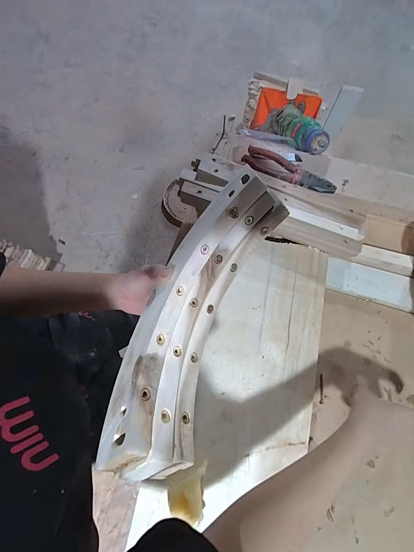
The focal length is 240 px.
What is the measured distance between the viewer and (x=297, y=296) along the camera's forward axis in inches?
17.01

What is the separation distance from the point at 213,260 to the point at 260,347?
0.216 metres

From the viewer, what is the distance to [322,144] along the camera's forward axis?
1.496 ft

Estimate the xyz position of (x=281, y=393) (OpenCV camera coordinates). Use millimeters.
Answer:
(119, 188, 392)

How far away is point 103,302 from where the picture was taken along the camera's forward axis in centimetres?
31.2

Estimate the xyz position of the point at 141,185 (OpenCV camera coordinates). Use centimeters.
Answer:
(-40.8, -56.4, 152.1)

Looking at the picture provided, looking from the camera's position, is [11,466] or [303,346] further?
[303,346]

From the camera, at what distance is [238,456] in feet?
1.205

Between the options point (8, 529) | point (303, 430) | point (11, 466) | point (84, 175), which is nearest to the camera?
point (8, 529)

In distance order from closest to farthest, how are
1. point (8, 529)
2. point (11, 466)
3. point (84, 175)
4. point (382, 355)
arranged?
point (8, 529), point (11, 466), point (382, 355), point (84, 175)

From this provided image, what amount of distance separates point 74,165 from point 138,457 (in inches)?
71.43

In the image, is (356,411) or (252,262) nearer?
(356,411)

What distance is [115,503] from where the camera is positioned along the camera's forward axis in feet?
1.115

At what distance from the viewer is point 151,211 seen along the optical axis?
1452 millimetres

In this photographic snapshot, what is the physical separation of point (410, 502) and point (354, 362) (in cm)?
21.0

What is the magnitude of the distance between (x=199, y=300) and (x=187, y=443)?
4.88 inches

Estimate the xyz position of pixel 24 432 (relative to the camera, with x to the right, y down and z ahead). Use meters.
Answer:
(-0.147, 0.126, 0.197)

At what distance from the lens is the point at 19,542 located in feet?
0.486

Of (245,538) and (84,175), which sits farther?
(84,175)

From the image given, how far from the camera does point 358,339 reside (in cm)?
43.3

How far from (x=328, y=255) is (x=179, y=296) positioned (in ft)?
1.103

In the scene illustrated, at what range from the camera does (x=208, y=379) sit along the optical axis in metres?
0.381

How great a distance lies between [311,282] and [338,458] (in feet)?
0.856
